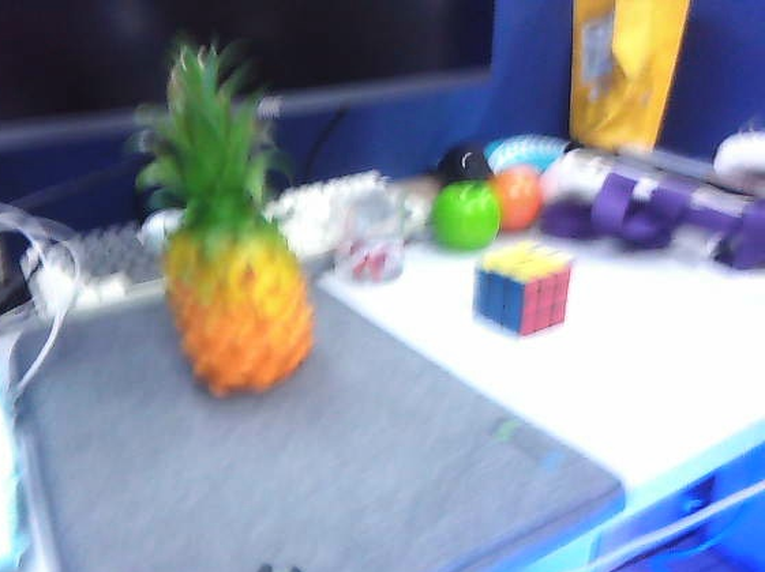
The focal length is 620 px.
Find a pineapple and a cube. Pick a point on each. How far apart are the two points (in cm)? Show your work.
Pineapple: pixel (239, 305), depth ~ 39.6 cm
Cube: pixel (521, 293), depth ~ 50.4 cm
Difference across the image ~ 21.3 cm
Depth difference = 50.4 - 39.6 = 10.8 cm
Distance = sqrt(difference across the image**2 + depth difference**2) = sqrt(21.3**2 + 10.8**2) = 23.9 cm
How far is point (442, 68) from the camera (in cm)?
72.5
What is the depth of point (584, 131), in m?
0.964
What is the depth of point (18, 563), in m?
0.304
